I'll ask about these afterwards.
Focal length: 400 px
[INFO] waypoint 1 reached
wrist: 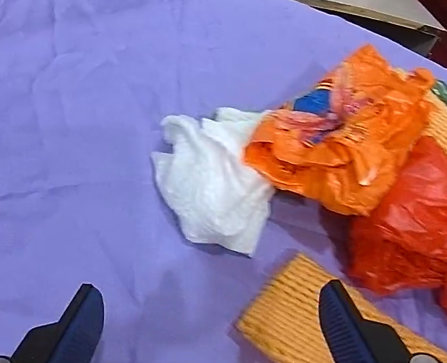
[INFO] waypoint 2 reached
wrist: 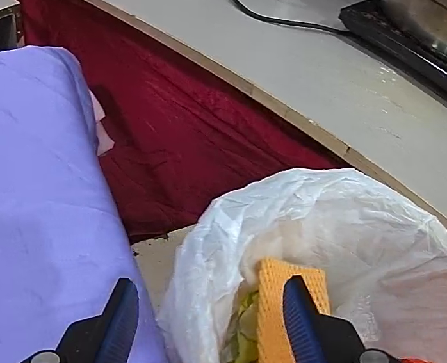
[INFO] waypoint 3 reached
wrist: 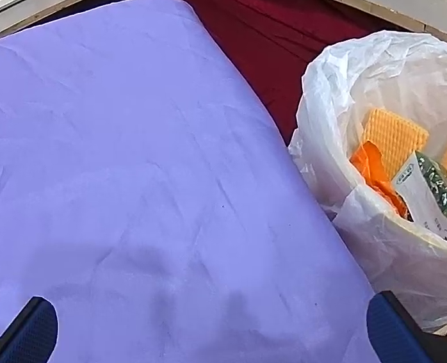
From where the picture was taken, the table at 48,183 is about 30.0cm away.
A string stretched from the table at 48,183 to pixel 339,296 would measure 23.6cm.
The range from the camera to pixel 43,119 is 35.6cm.
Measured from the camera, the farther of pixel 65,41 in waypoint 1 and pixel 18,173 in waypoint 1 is pixel 65,41 in waypoint 1.
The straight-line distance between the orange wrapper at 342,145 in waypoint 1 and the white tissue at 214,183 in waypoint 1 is 6.7cm.
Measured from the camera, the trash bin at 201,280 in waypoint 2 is 23.0cm away.
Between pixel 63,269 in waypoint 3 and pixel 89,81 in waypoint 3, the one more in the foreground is pixel 63,269 in waypoint 3.
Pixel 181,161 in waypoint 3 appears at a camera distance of 30.9cm.
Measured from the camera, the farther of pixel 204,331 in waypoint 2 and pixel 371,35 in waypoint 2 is pixel 371,35 in waypoint 2.
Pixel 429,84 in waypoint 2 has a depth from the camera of 48.3cm.
